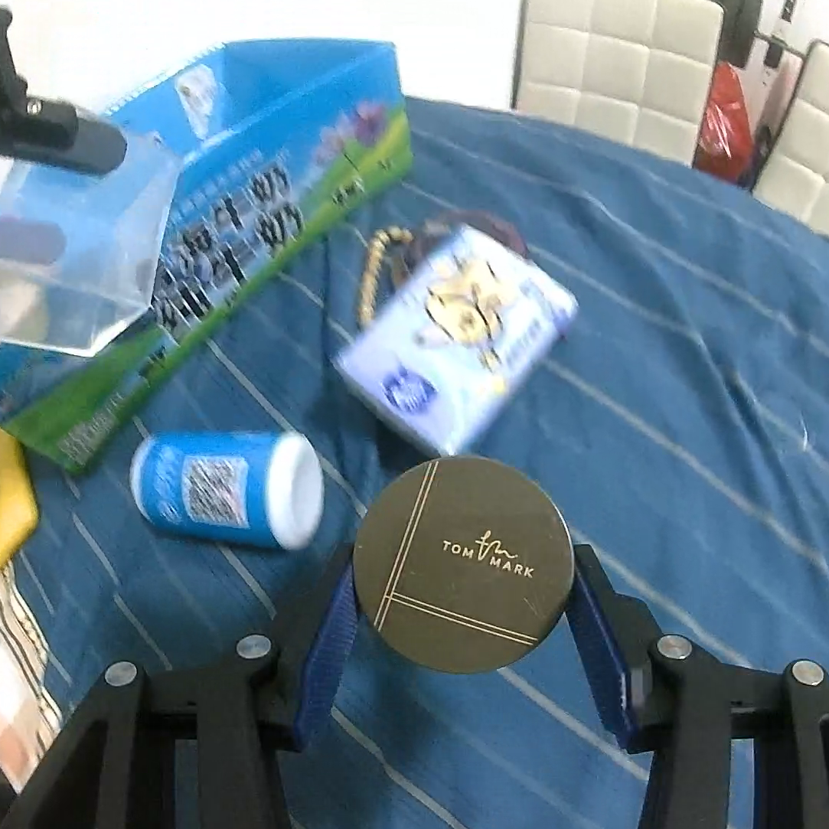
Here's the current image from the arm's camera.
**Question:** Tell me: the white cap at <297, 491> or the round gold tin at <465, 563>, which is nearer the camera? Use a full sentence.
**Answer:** Of the white cap at <297, 491> and the round gold tin at <465, 563>, nearest the camera position is the round gold tin.

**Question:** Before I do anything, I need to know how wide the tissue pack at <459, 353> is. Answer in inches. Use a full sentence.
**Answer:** A gripper closing on the tissue pack at <459, 353> needs an opening of about 2.7 inches.

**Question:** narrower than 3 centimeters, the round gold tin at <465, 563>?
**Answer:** no

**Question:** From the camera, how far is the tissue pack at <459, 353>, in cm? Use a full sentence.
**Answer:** The z-distance from the camera to the tissue pack at <459, 353> is 19.5 centimeters.

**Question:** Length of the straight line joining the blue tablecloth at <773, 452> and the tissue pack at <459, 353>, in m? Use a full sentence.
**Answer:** From the blue tablecloth at <773, 452> to the tissue pack at <459, 353> it is 0.172 meters.

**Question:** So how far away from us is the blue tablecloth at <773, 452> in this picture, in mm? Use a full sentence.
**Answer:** The z-distance from the camera to the blue tablecloth at <773, 452> is 212 millimeters.

